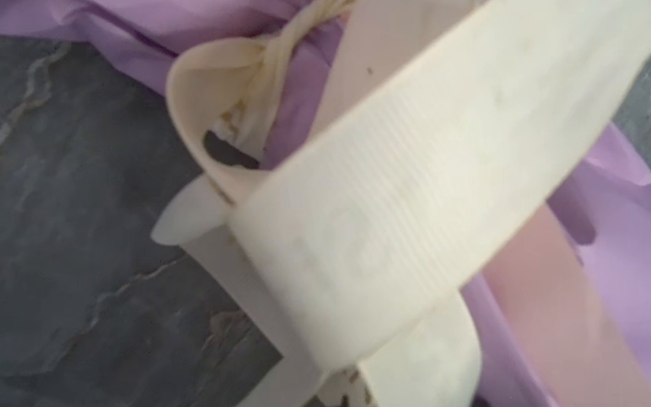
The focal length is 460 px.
The picture puts the cream ribbon at (441, 167) at a depth of 5.7 cm.
Seen from the camera, point (517, 171) lies at a depth of 6.0 cm.
A straight line from the cream ribbon at (441, 167) to point (527, 127) would be 1.4 cm long.
The actual distance between point (554, 30) and point (369, 195) is close to 3.2 cm.
The depth at point (420, 397) is 7.4 cm.
Point (369, 195) is at a depth of 5.7 cm.
Ranking point (132, 119) and point (554, 30) by depth, the farther comes out as point (132, 119).
